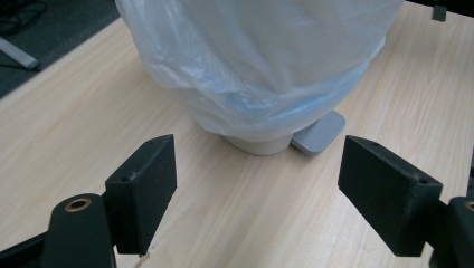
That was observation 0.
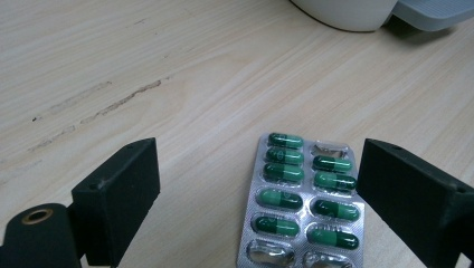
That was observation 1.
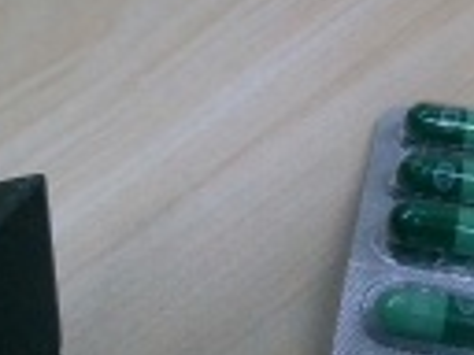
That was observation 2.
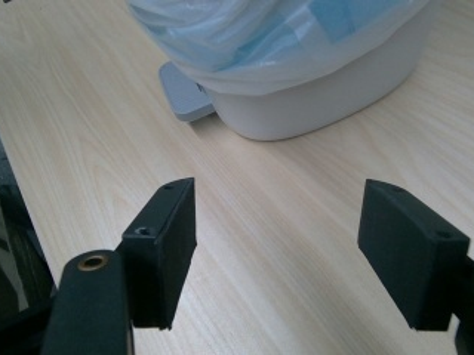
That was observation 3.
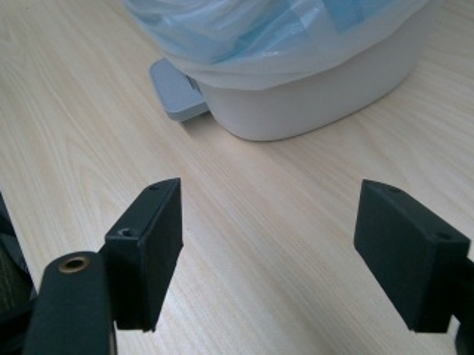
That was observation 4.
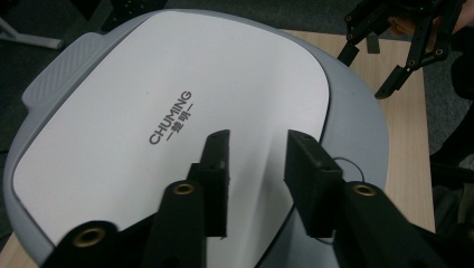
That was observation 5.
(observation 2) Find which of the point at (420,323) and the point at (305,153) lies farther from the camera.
The point at (305,153).
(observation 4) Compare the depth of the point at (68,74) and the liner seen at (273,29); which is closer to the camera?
The liner seen at (273,29).
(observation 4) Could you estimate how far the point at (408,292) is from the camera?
7.7 centimetres.
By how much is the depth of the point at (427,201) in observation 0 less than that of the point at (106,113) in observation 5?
7.8 centimetres.
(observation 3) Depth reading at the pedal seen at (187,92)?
26.2 centimetres.
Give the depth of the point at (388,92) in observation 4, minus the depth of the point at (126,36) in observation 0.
-19.5 centimetres.
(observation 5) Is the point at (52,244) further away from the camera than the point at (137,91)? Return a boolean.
False
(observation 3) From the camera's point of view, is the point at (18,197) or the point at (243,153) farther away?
The point at (18,197).
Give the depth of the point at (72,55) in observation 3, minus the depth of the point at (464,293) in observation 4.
30.4 centimetres.
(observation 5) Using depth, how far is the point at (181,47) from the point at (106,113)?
6.5 centimetres.
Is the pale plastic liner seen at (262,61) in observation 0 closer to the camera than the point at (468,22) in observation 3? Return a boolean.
True
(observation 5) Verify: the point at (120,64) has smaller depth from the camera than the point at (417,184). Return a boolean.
True
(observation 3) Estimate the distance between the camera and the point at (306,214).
22.2 centimetres.
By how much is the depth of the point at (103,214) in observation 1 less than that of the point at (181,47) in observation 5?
10.2 centimetres.
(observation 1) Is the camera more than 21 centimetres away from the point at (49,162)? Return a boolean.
False
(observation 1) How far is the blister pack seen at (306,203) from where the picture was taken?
12.8 centimetres.
